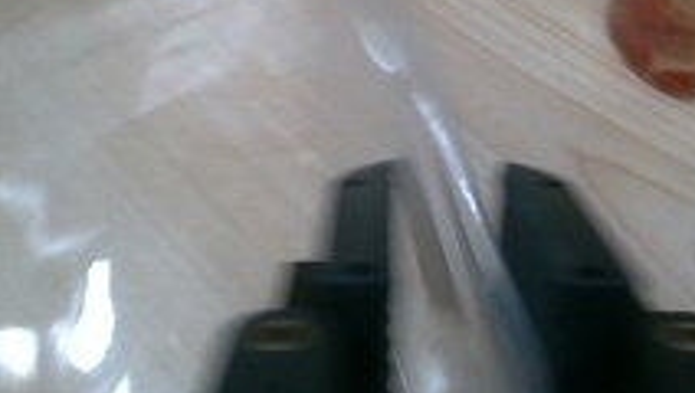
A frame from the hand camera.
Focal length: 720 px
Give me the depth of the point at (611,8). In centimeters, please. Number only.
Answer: 16.6
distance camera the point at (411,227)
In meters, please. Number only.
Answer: 0.150
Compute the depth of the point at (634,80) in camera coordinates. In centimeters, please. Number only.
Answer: 16.5
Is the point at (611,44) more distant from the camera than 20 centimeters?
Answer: No.
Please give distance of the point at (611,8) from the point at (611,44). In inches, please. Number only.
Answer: 0.3
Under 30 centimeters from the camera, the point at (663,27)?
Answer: Yes.
